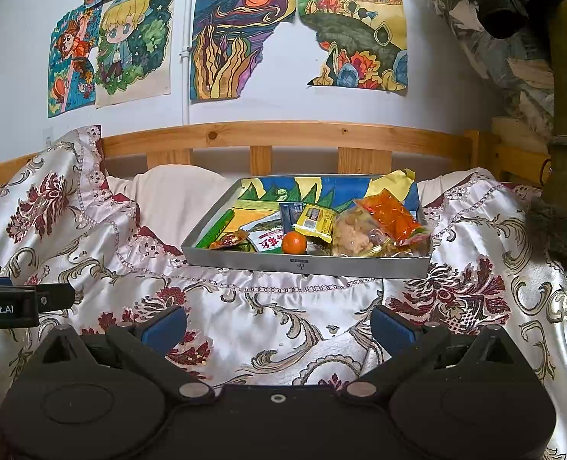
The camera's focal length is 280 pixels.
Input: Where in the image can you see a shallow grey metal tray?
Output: (351,268)
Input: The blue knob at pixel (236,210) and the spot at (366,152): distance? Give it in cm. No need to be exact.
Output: Not in this picture.
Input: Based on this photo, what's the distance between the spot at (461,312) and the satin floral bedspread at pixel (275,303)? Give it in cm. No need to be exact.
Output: Approximately 21 cm.
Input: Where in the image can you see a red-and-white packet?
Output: (269,241)
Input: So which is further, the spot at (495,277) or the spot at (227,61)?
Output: The spot at (227,61).
